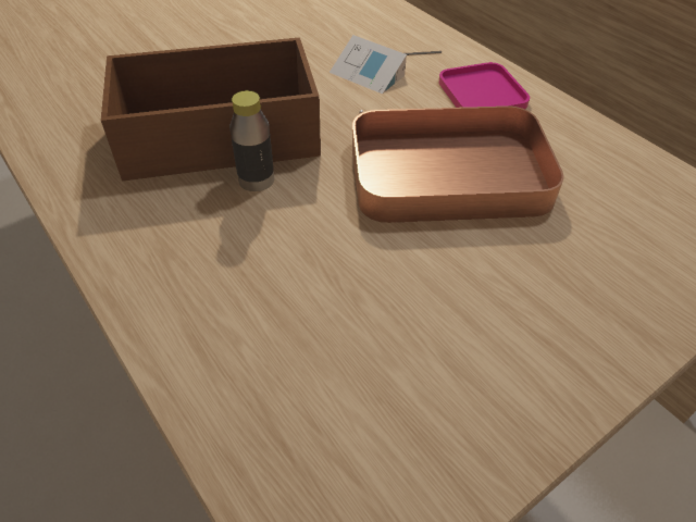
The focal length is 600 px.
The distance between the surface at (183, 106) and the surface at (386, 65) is 11.9 inches.
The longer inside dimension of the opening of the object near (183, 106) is 9.4 inches.
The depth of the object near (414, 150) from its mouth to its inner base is 1.5 inches.
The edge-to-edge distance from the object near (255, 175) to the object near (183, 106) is 0.3 inches.
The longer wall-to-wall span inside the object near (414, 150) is 9.3 inches.
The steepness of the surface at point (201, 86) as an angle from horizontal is 90 deg.
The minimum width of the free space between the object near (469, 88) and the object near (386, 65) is 2.1 inches.
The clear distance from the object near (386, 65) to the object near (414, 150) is 3.9 inches.
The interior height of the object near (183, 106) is 3.3 inches.
